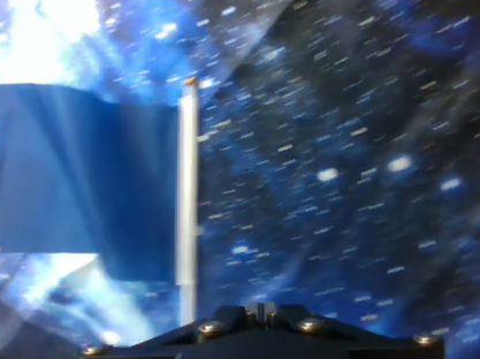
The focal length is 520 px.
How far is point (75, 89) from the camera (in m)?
0.38
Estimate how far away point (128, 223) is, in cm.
40.3
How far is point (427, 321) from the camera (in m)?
0.38
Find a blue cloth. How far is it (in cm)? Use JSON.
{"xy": [84, 150], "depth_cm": 38.8}
